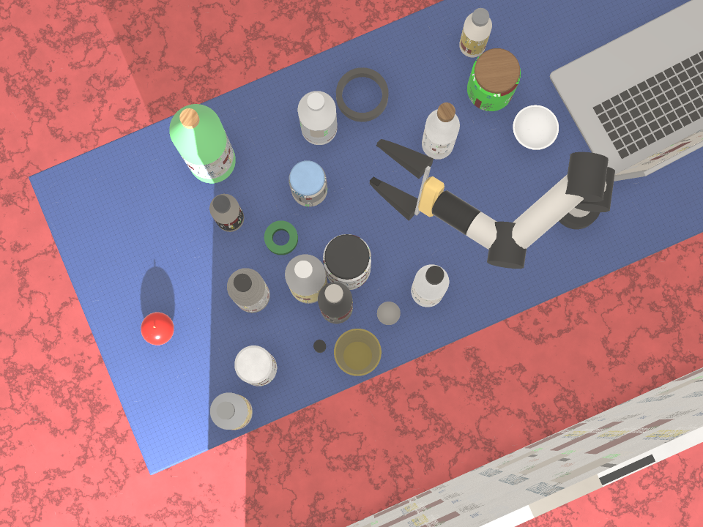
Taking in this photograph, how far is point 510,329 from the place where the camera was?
298.0 centimetres

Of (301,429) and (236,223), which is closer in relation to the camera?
(236,223)

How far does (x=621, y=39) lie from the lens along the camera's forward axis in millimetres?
2284

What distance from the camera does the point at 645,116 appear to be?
2.262 m

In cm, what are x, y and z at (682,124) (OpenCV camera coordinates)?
(61.7, -26.0, 225.9)

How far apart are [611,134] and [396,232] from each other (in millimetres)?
440

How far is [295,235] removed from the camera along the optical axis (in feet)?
7.312

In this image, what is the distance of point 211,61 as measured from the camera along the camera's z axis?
3.080 metres

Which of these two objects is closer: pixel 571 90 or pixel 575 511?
pixel 571 90

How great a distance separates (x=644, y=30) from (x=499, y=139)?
1.131 ft

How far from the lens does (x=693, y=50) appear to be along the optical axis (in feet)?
7.480

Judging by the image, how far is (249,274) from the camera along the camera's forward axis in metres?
2.075

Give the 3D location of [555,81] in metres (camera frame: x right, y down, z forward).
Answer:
(0.382, -0.341, 2.273)

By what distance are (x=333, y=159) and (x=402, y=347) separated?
37.4cm

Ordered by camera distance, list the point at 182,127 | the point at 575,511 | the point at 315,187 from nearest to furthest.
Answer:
the point at 182,127 → the point at 315,187 → the point at 575,511

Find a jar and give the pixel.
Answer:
(493, 79)

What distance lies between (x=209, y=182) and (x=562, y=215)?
26.14 inches

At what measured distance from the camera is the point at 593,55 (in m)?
2.280
